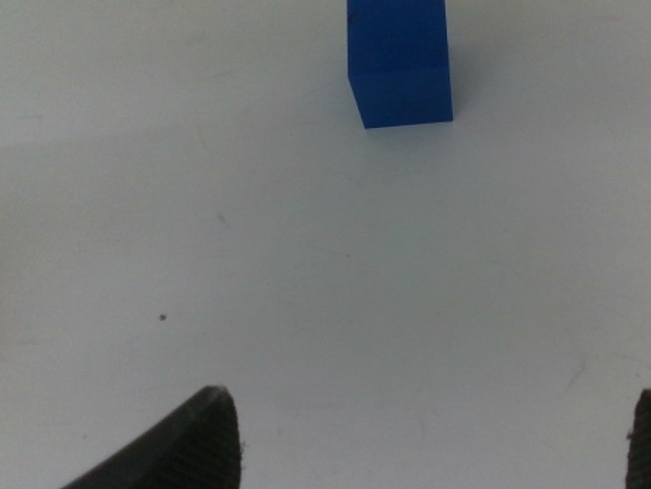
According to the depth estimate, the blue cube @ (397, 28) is 32.3 centimetres from the camera.
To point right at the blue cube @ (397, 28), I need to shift 0.8 centimetres left and 6.9 centimetres up.
